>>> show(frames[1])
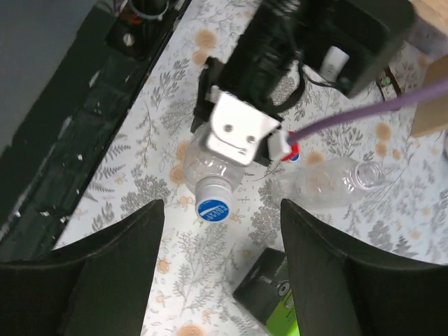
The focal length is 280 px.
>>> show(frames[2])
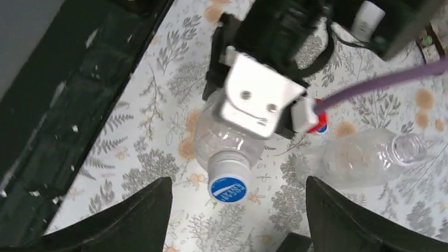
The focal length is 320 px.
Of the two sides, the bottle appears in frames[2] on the right.
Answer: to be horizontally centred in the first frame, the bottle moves left.
